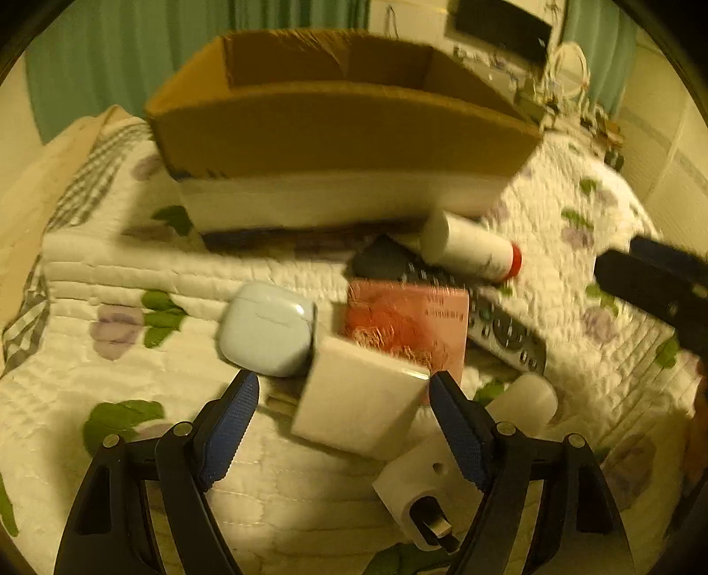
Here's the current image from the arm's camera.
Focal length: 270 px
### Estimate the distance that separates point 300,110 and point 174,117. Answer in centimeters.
From point 300,110 to point 174,117 it is 5.2 cm.

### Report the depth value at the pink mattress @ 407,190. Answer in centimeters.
There isn't a pink mattress in this view.

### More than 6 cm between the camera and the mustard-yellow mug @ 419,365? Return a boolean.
I don't see the mustard-yellow mug anywhere in the frame.

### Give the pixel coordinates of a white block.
358,398

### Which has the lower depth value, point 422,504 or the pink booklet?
Of point 422,504 and the pink booklet, nearest the camera position is point 422,504.

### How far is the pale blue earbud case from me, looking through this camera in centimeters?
The distance from the camera to the pale blue earbud case is 13.8 cm.

